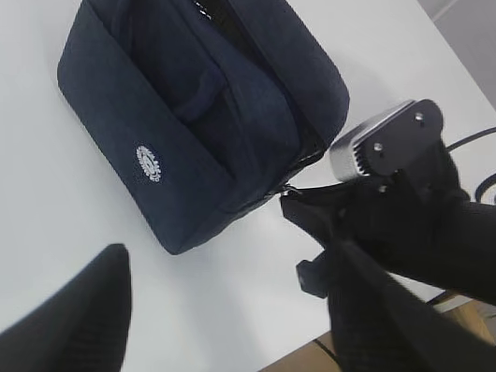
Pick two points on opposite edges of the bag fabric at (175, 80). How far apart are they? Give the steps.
True span ≈ 21.6 cm
Endpoints: (92, 137), (288, 5)
Apparent span = sqrt((288 - 92)^2 + (137 - 5)^2) = 236 px
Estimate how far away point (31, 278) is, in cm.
37.2
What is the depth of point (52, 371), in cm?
6.9
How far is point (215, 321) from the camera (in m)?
0.41
